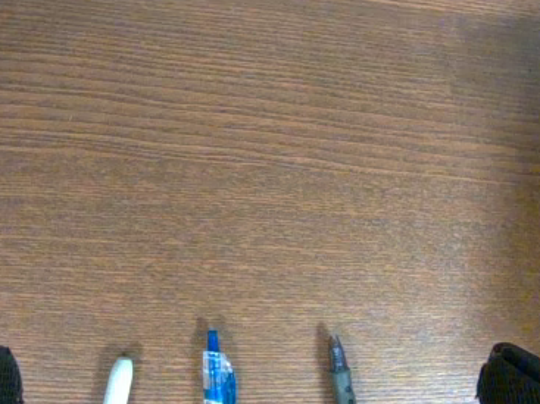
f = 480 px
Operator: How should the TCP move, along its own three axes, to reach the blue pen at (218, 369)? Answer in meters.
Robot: left: 0.019 m; down: 0.106 m; forward: 0.105 m
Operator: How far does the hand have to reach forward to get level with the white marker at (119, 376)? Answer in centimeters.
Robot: around 9.9 cm
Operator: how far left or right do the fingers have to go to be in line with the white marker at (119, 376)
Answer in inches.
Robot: left: 2.6 in
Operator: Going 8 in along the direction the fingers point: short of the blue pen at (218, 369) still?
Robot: no
